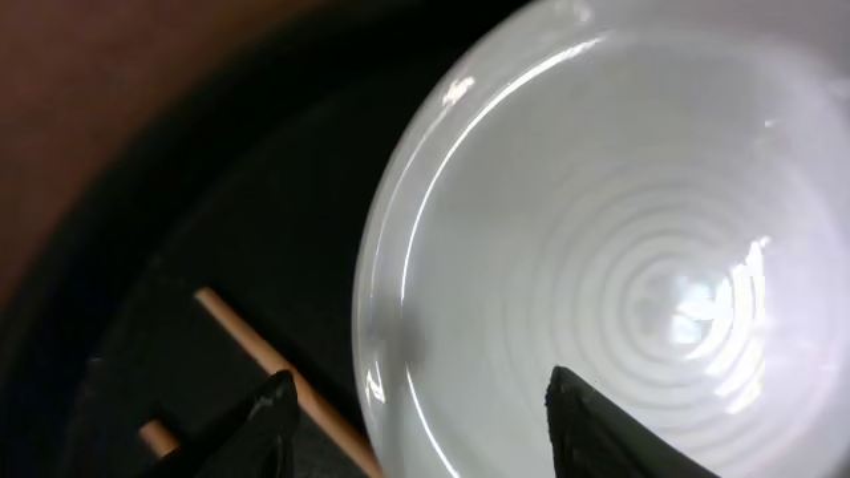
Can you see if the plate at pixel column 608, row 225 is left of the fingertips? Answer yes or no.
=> no
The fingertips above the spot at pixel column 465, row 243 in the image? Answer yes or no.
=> No.
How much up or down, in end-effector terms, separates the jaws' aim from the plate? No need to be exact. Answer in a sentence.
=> Aligning the fingers with the plate, as seen in the wrist camera, takes a vertical move of 2 cm up.
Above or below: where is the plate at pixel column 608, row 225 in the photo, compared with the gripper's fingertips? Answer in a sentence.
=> In the photo, the plate at pixel column 608, row 225 is above the gripper's fingertips.
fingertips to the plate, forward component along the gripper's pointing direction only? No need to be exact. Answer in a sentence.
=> Only counting the approach direction, the plate is forward of the fingertip plane by 5 cm.
